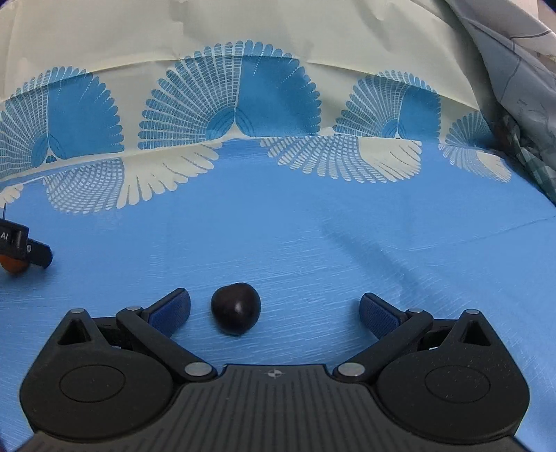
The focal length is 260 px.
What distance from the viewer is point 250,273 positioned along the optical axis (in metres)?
0.166

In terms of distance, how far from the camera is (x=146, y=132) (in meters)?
0.316

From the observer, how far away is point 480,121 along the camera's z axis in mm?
436

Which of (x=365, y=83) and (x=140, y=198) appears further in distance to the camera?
(x=365, y=83)

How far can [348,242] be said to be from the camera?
0.191m

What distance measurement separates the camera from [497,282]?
0.151m

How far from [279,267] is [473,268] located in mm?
158

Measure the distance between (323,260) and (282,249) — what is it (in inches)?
1.17

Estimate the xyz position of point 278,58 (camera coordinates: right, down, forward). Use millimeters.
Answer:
(4, -249, 313)

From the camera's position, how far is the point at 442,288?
151 mm

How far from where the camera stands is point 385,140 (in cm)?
35.9

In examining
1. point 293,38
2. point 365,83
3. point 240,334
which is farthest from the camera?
point 365,83

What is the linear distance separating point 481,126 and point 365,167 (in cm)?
45.7

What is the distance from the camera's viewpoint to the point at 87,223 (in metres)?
0.198

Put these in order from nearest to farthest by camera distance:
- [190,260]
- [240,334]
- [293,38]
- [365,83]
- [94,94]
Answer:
[240,334], [190,260], [94,94], [293,38], [365,83]

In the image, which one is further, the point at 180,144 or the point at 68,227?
the point at 180,144

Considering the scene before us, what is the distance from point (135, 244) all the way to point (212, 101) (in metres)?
0.240

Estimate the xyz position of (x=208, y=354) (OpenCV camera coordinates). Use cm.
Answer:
(-3.4, 6.2, 12.0)

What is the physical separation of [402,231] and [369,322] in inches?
4.46

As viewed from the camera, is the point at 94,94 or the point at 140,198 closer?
the point at 140,198

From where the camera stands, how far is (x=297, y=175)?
0.276 metres

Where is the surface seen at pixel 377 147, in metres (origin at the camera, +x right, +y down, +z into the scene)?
(0.148, -0.125, 0.345)

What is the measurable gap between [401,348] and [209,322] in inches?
4.07
